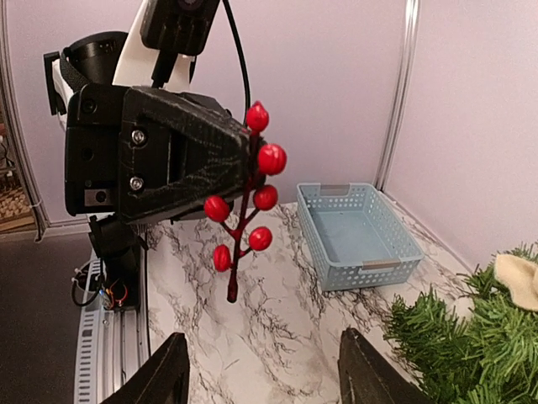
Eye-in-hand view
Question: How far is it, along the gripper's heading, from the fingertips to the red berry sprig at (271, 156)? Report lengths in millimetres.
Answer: 17 millimetres

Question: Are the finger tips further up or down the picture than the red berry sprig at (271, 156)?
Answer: down

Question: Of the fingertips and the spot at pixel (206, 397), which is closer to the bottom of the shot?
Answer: the spot at pixel (206, 397)

